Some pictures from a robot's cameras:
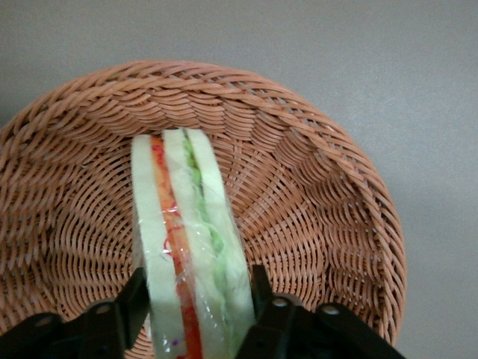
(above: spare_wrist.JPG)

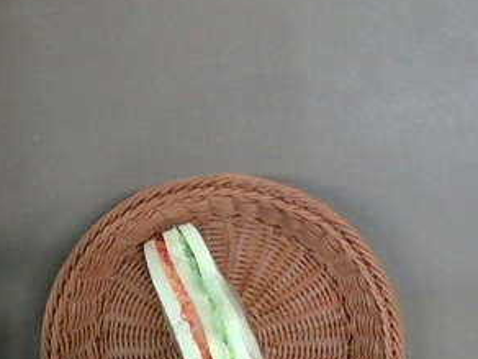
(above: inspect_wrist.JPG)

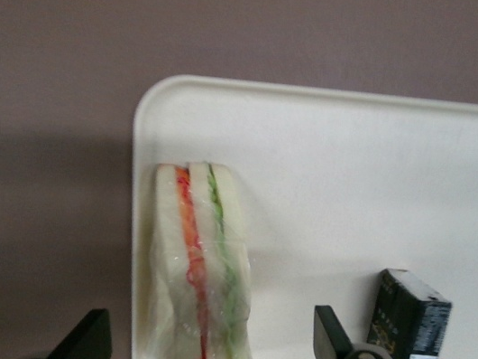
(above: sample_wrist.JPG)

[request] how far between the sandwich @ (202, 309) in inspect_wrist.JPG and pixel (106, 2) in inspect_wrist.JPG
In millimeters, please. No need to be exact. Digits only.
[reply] 271
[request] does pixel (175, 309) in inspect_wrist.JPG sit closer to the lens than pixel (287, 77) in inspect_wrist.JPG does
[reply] yes
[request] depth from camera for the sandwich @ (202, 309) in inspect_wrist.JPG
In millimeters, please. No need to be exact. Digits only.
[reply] 468
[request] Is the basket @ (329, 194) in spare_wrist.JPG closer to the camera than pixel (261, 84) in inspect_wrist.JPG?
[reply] yes
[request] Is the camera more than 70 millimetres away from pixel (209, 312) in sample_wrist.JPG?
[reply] yes
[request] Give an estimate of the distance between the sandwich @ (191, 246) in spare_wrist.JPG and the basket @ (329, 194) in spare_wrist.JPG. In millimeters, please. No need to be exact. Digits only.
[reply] 107
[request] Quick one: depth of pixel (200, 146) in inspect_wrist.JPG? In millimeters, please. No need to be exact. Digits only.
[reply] 551
